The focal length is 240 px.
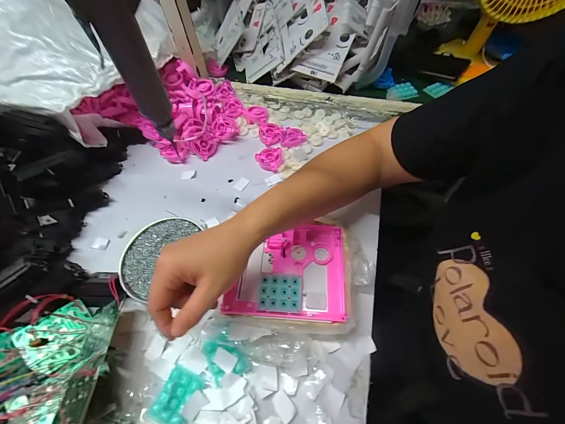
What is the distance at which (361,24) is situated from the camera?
20.81 inches

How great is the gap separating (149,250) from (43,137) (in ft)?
0.88

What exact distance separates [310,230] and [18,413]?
0.40m

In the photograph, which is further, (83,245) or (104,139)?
(104,139)

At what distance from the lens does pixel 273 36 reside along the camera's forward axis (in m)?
0.59

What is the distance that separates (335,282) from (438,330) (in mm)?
126

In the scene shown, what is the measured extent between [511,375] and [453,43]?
75.3cm

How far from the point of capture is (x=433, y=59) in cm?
62.7

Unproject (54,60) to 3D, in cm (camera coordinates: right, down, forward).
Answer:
(-38.5, -25.7, 41.0)

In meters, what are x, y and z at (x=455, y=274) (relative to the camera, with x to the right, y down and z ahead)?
(0.164, 0.059, 0.230)

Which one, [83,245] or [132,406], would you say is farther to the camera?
[83,245]

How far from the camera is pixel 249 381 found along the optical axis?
30.7cm

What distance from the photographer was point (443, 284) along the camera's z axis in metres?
0.24

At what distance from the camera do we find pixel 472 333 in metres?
0.21

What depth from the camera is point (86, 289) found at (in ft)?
1.15

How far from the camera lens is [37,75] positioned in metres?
0.40

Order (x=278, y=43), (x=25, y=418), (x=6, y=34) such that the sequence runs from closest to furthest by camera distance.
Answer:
(x=25, y=418)
(x=6, y=34)
(x=278, y=43)

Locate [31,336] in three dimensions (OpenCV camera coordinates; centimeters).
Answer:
(-31.8, 15.8, 30.7)

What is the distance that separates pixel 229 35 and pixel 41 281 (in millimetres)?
682

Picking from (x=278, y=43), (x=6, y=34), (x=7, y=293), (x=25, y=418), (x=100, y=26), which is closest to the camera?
(x=100, y=26)

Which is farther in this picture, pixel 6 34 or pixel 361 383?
pixel 6 34

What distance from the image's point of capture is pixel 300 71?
1.877ft

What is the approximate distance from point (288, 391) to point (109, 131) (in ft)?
1.88
